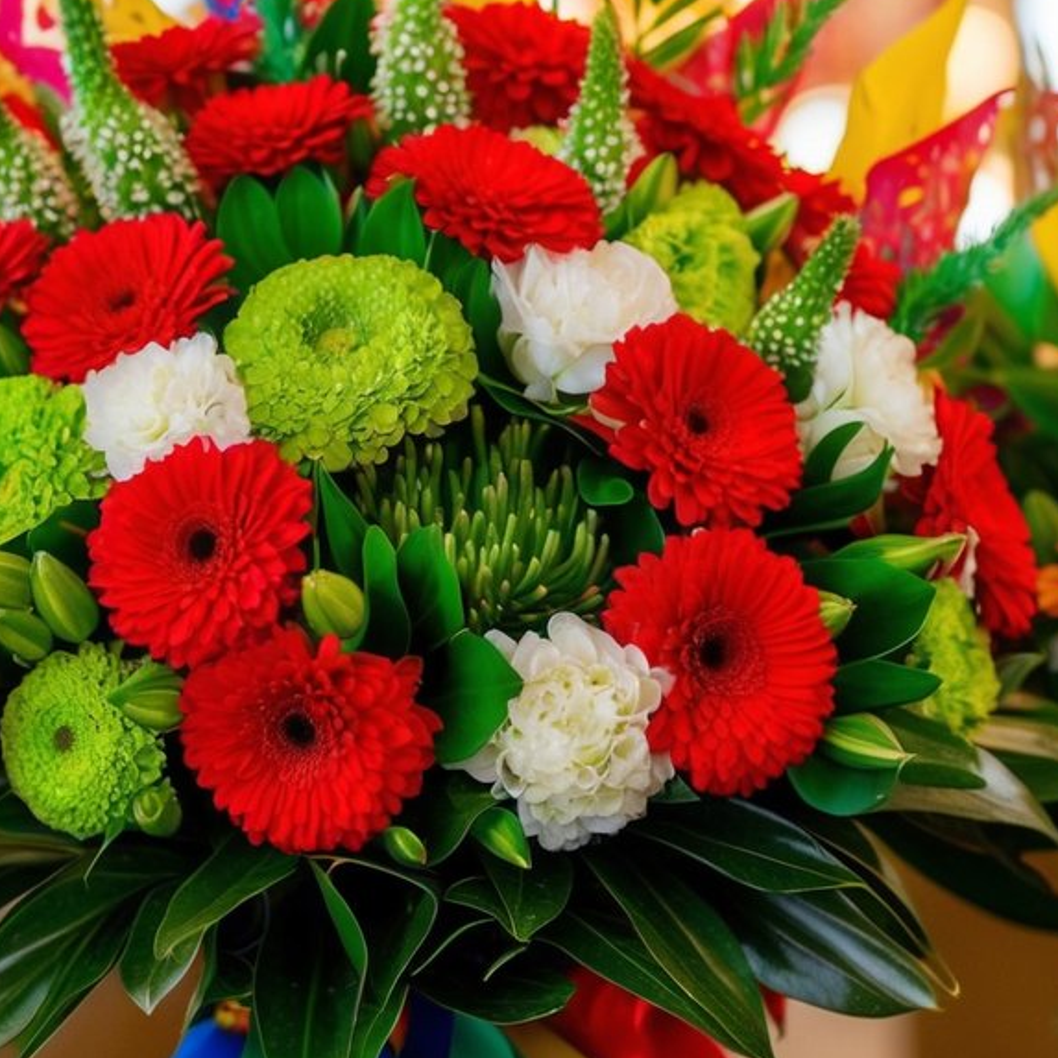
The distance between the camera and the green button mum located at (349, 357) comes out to 1.3 metres.
